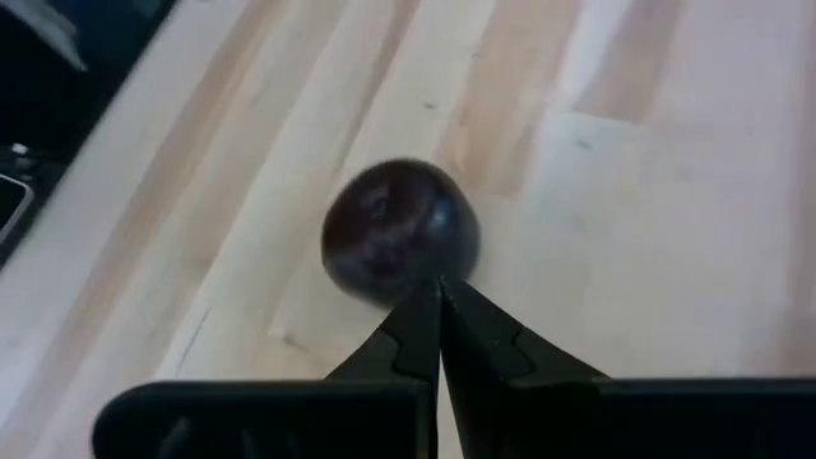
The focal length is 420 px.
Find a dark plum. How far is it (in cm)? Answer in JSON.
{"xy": [400, 225], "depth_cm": 13.6}
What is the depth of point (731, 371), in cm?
13.8
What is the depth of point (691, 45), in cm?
18.5
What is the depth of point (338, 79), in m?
0.233
